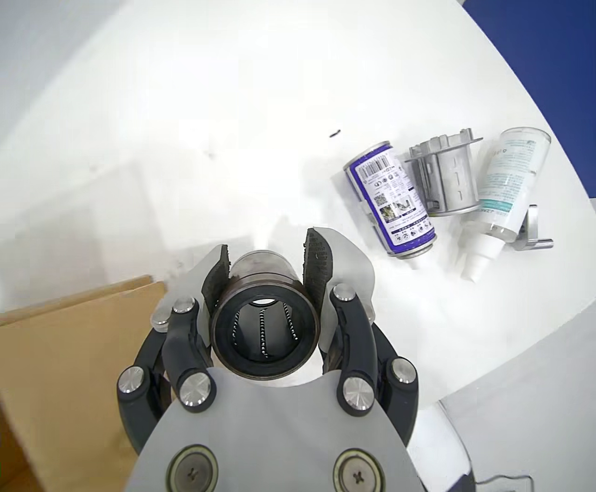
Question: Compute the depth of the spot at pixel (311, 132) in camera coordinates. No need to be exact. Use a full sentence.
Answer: From the lens, the spot at pixel (311, 132) is about 229 mm away.

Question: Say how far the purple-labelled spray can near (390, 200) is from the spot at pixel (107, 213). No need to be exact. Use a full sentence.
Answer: As the crow flies, the purple-labelled spray can near (390, 200) to the spot at pixel (107, 213) is 315 mm.

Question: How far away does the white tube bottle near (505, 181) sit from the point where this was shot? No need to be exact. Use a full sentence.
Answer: Judging by eye, the white tube bottle near (505, 181) is 172 mm from the camera.

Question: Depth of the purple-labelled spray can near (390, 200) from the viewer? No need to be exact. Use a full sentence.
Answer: In this image, the depth of the purple-labelled spray can near (390, 200) is roughly 179 mm.

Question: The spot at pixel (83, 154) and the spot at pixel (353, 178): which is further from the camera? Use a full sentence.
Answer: Of the pair the spot at pixel (83, 154) and the spot at pixel (353, 178), the one farther out is the spot at pixel (83, 154).

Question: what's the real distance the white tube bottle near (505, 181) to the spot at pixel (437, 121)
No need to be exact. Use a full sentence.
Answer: The actual distance between the white tube bottle near (505, 181) and the spot at pixel (437, 121) is close to 83 mm.

